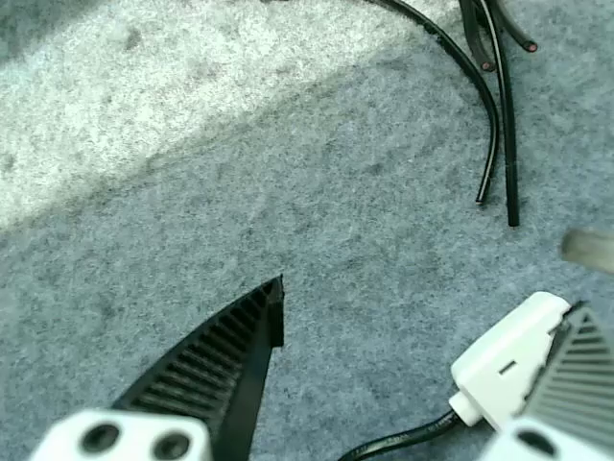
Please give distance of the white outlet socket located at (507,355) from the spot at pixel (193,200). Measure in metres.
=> approximately 0.142 metres
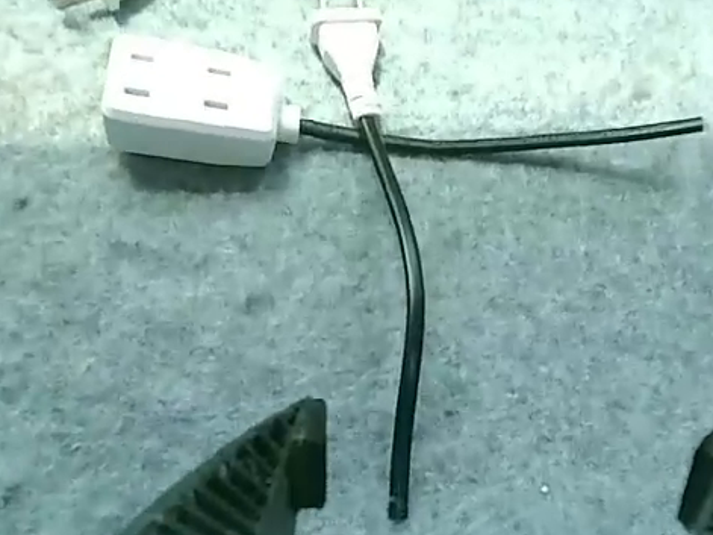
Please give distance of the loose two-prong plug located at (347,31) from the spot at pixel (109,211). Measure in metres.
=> approximately 0.097 metres
